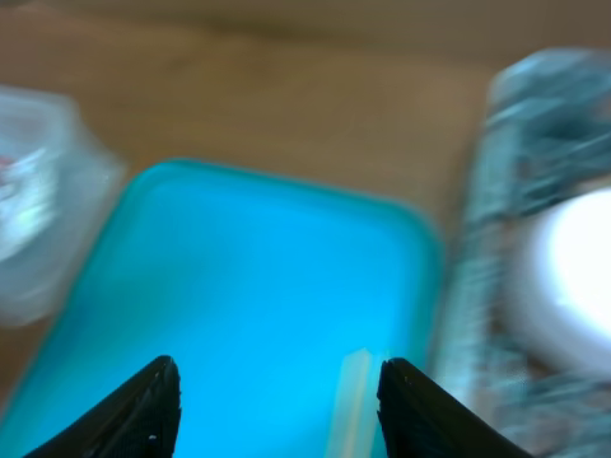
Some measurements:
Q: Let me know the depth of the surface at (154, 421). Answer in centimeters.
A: about 7.7 cm
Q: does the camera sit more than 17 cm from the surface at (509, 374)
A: yes
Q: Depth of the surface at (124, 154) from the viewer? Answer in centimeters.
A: about 44.9 cm
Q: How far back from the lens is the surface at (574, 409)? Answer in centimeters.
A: about 28.5 cm
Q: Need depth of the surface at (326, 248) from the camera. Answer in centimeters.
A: about 36.9 cm
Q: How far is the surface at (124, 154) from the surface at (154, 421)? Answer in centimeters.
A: about 42.9 cm
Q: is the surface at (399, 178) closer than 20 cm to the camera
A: no
